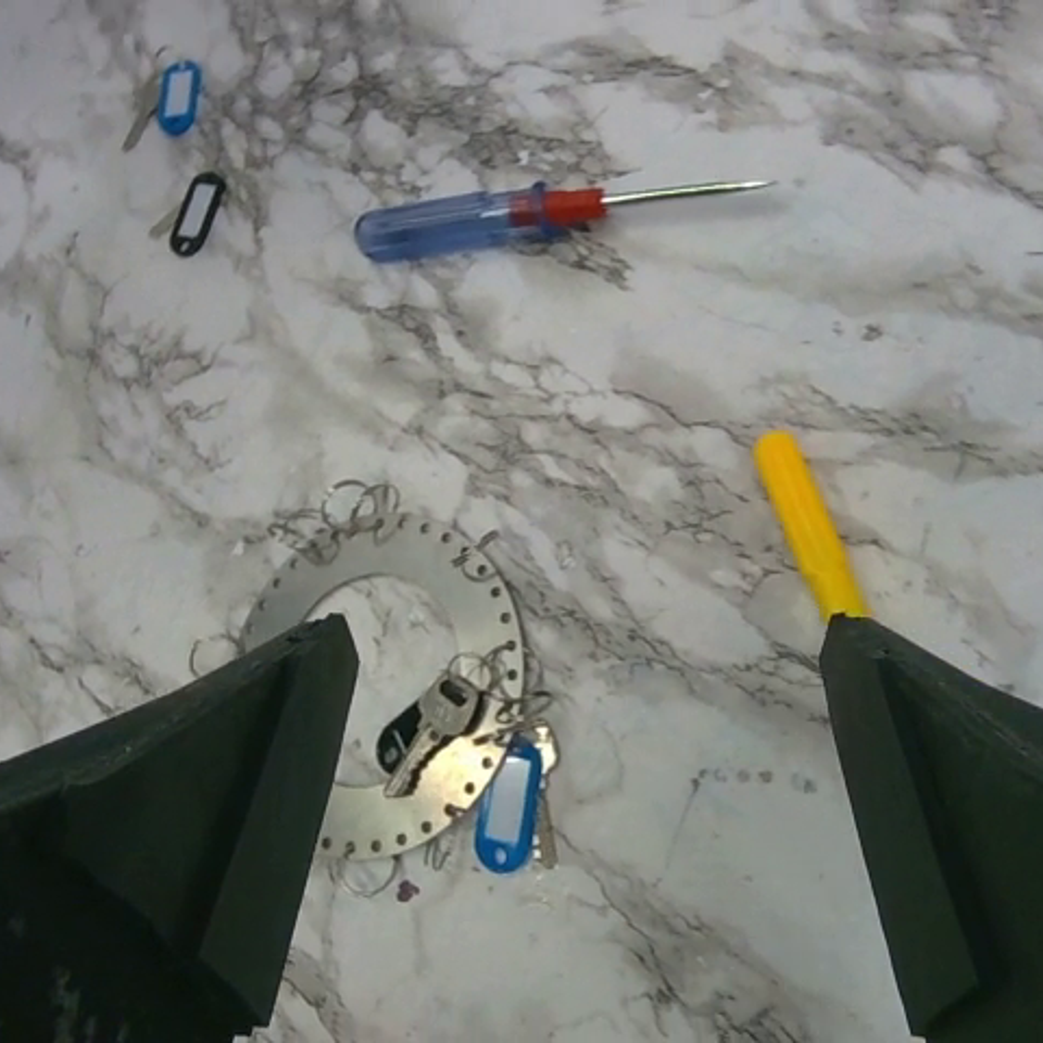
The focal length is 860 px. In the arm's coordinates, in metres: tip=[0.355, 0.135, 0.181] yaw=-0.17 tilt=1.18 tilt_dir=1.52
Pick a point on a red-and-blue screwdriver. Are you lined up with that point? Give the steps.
Red-and-blue screwdriver: at (483, 218)
Spot straight below the gripper: (738, 714)
Gap right in the image: about -0.096 m
Gap up in the image: about 0.213 m
Image right, in the arm's axes = (cos(yaw), sin(yaw)) = (cos(-0.17), sin(-0.17)) = (0.986, -0.169)
Image up, in the arm's axes = (-sin(yaw), cos(yaw)) = (0.169, 0.986)
Move = gap right * image right + gap up * image up = -0.096 * (0.986, -0.169) + 0.213 * (0.169, 0.986) = (-0.059, 0.226) m
Goal = tip + move = (0.355, 0.135) + (-0.059, 0.226) = (0.296, 0.361) m
Length of the move = sqrt((-0.059)^2 + 0.226^2) = 0.234 m
Lined up (within 0.02 m)? 0.234 >= 0.02, so no
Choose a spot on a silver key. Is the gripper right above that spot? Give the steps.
Silver key: at (448, 705)
Spot straight below the gripper: (738, 714)
Gap right in the image: about -0.111 m
Gap up in the image: about 0.006 m
Image right, in the arm's axes = (cos(yaw), sin(yaw)) = (cos(-0.17), sin(-0.17)) = (0.986, -0.169)
Image up, in the arm's axes = (-sin(yaw), cos(yaw)) = (0.169, 0.986)
Move = gap right * image right + gap up * image up = -0.111 * (0.986, -0.169) + 0.006 * (0.169, 0.986) = (-0.108, 0.025) m
Goal = tip + move = (0.355, 0.135) + (-0.108, 0.025) = (0.247, 0.160) m
Length of the move = sqrt((-0.108)^2 + 0.025^2) = 0.111 m
Lined up (within 0.02 m)? 0.111 >= 0.02, so no
